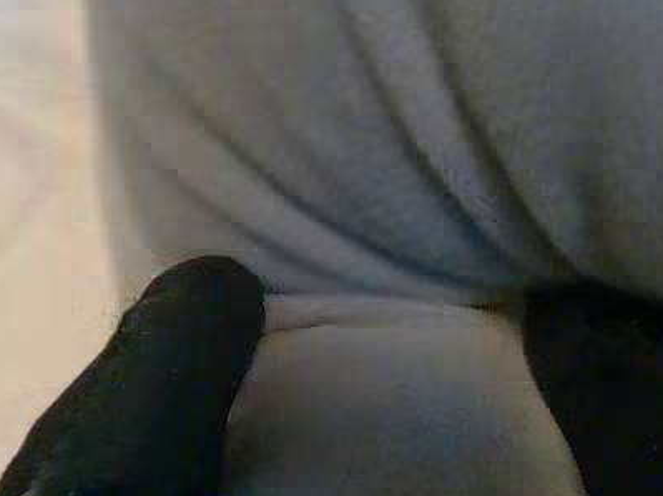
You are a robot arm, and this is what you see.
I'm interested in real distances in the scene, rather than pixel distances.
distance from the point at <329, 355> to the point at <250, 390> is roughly 1.2 cm
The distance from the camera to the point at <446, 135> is 7.6 cm.
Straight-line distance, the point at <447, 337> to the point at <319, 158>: 3.2 cm.
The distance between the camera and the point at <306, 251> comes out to 9.8 cm.
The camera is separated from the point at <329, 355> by 9.7 cm.
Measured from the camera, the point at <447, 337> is 9.8 cm away.
